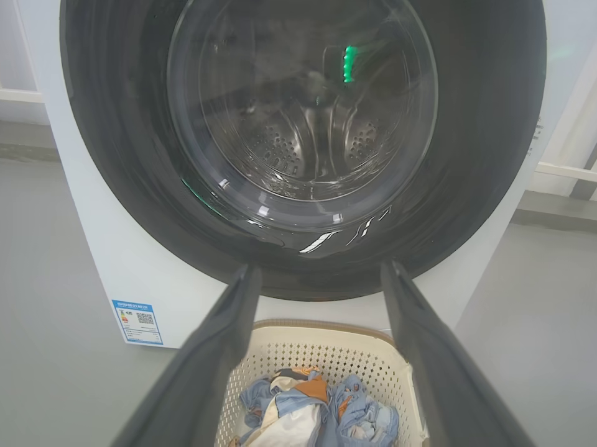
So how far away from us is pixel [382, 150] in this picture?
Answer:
roughly 38.5 cm
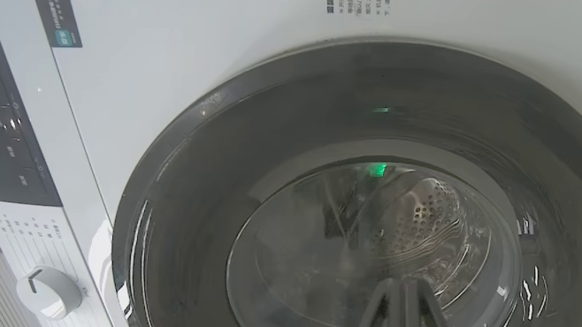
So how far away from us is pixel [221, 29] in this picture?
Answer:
roughly 36.0 cm
